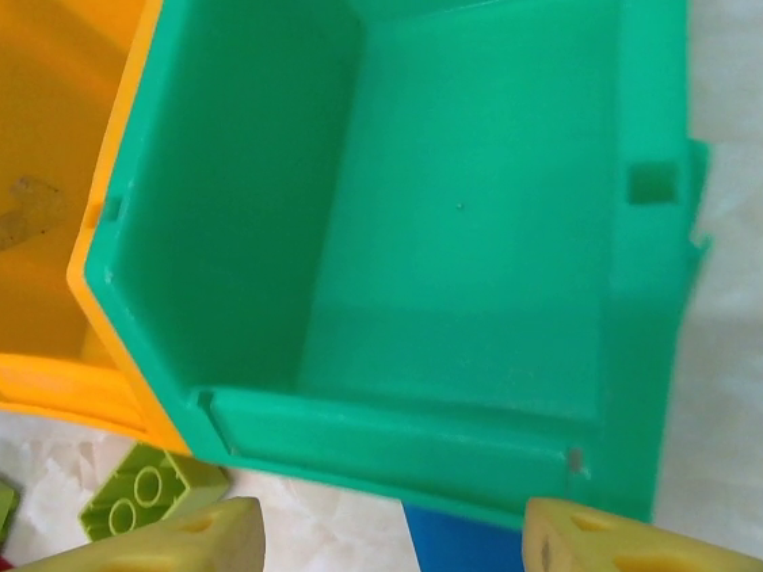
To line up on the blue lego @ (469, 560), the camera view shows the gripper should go down.
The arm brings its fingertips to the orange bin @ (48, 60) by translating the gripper 0.141 metres left, 0.075 metres up and 0.175 metres forward.
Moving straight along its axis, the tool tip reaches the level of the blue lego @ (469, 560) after 0.019 metres.
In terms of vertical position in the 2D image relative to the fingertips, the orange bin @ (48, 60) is further up.
